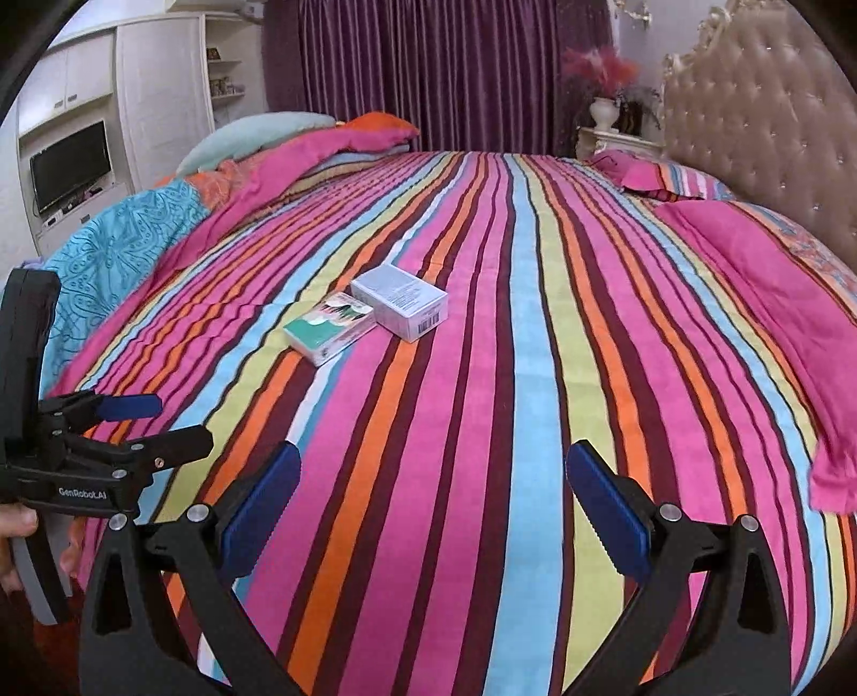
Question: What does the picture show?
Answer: Two small boxes lie on a bed with a colourful striped cover, with black gripper jaws in the foreground and purple curtains behind.

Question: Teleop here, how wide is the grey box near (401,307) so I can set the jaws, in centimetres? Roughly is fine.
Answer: Roughly 5 cm.

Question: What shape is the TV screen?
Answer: rectangular

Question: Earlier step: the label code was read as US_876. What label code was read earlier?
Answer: The label code read earlier was US_876.

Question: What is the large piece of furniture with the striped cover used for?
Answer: sleeping on

